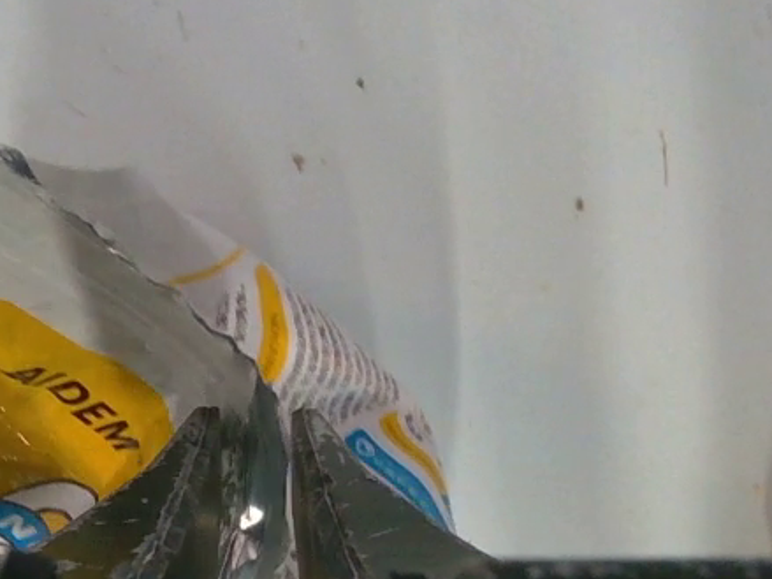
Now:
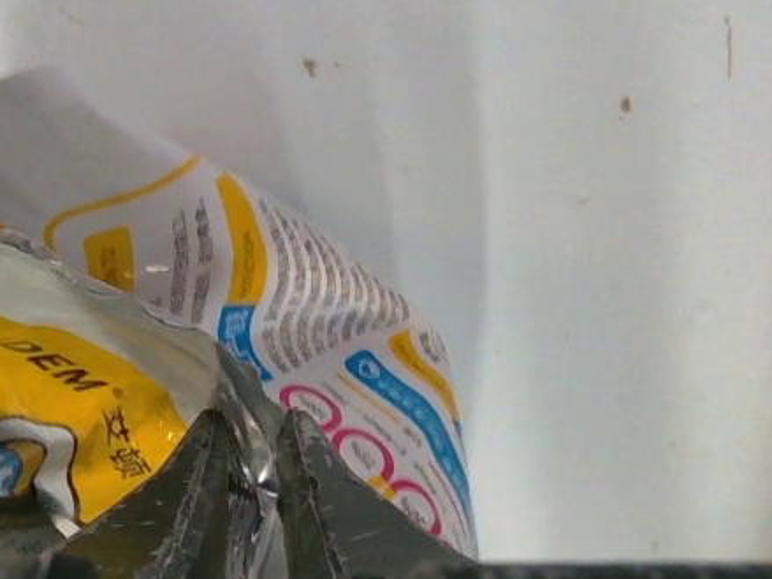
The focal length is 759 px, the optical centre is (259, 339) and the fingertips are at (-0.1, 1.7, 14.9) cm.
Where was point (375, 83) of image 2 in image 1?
[357, 179]
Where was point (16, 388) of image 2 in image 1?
[58, 444]
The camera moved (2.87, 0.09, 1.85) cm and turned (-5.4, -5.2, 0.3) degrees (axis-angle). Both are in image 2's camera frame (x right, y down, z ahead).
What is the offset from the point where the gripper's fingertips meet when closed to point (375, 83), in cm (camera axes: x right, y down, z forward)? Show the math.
Same point in image 1: (357, 179)
Lens distortion: small
Without the rotation = (357, 179) rotated by (5.4, 5.2, -0.3) degrees = (430, 98)
Disparity in x = 430 - 375 = 55 px
Pixels from centre = 430 - 259 = 171 px
Depth = (focal length * move right - pixels from centre * move ahead) / disparity = (759 * 2.87 - 171 * 1.85) / 55 = (2178.33 - 316.35) / 55 = 1861.98 / 55 = 33.9 cm
Right of the camera = (x - centre x) * depth / focal length = (375 - 259) * 33.9 / 759 = 5.2 cm
Down from the camera = (y - centre y) * depth / focal length = (83 - 339) * 33.9 / 759 = -11.4 cm
From the fingertips = (right, down, depth) - fingertips = (5.2, -11.4, 33.9) - (-0.1, 1.7, 14.9) = (5.3, -13.1, 19.0) cm
Between the fingers? no
